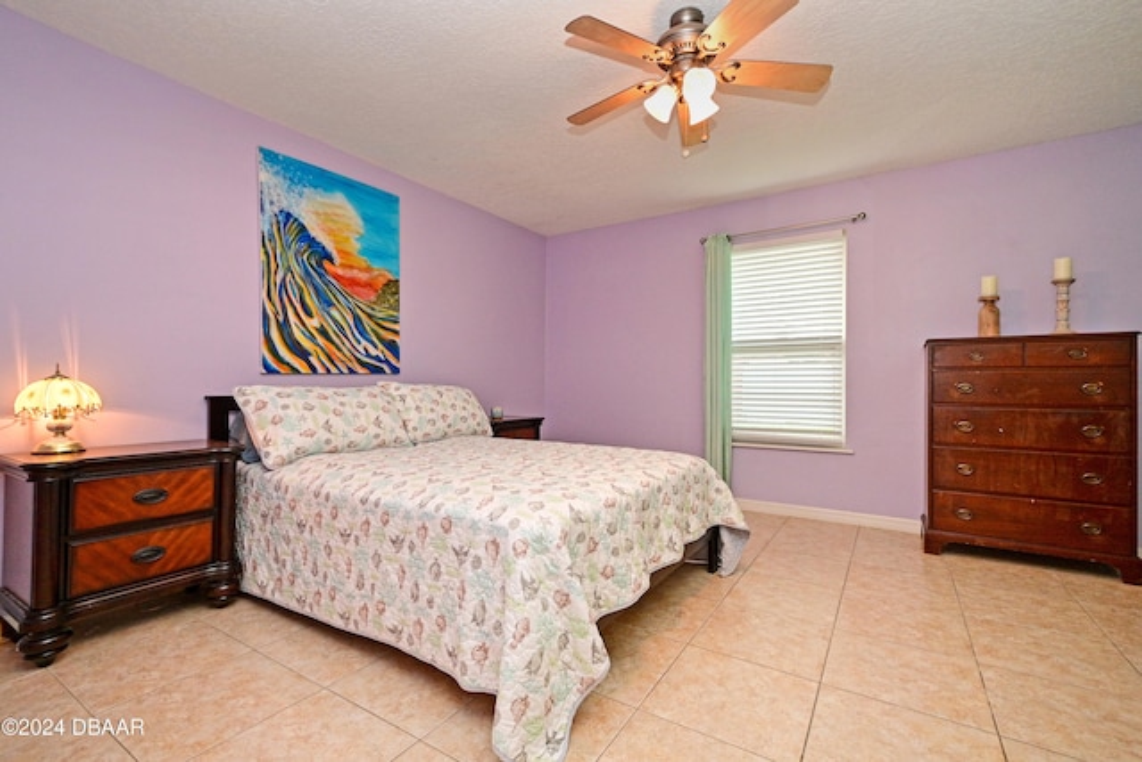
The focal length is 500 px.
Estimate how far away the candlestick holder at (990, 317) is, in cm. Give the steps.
Edge pixels: (989, 297), (989, 337)
Real size ≈ 23.6 cm
Size in pixels = 337 - 297 = 40 px
Distance from the camera = focal length × real size / size in pixels = 500 × 23.6 / 40 = 295.0 cm
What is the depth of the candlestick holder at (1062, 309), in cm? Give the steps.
Edge pixels: (1063, 279), (1064, 334)
Real size ≈ 30.8 cm
Size in pixels = √((1064 - 1063)² + (334 - 279)²) = 55 px
Distance from the camera = focal length × real size / size in pixels = 500 × 30.8 / 55 = 280.0 cm
